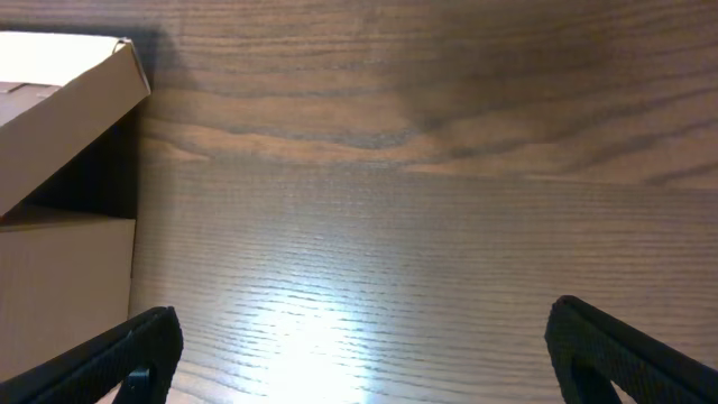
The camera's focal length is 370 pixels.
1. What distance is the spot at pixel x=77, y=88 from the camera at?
214 mm
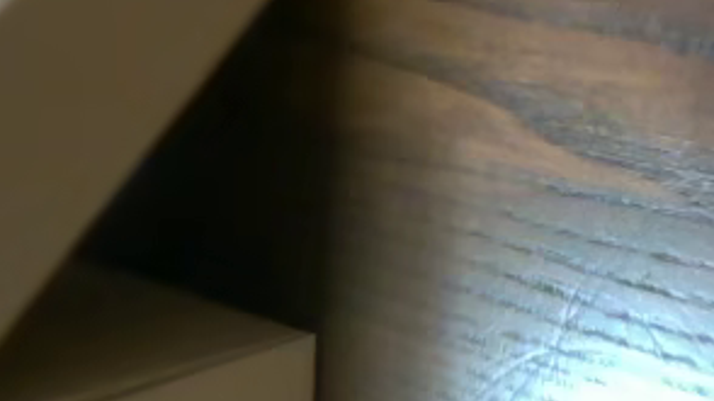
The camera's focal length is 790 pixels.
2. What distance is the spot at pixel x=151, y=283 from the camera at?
224 mm
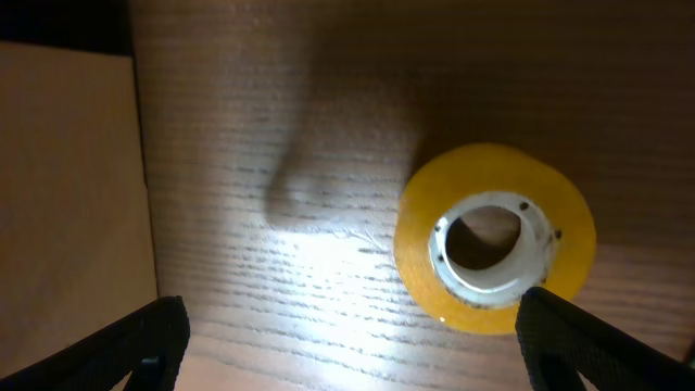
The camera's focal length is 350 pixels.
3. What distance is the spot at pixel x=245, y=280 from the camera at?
138 mm
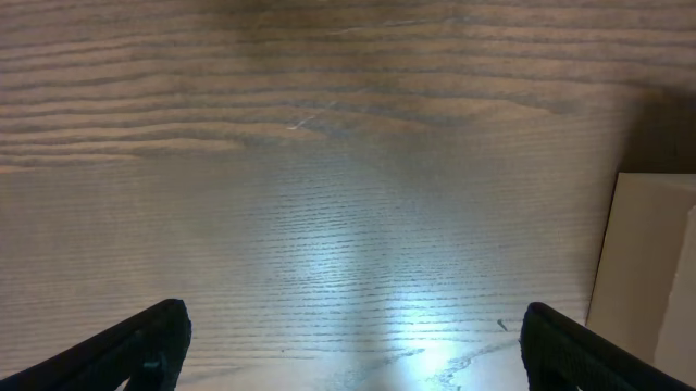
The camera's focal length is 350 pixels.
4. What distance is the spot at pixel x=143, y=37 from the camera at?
234 mm
